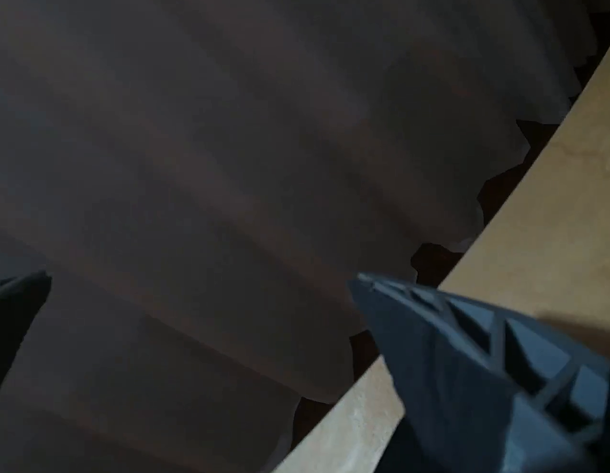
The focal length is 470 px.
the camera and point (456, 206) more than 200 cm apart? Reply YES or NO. NO
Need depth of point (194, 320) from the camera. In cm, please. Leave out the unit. 89.4
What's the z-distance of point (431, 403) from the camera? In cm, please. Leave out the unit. 9.2
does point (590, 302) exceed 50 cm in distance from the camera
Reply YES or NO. NO
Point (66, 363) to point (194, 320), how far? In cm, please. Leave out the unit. 24.4
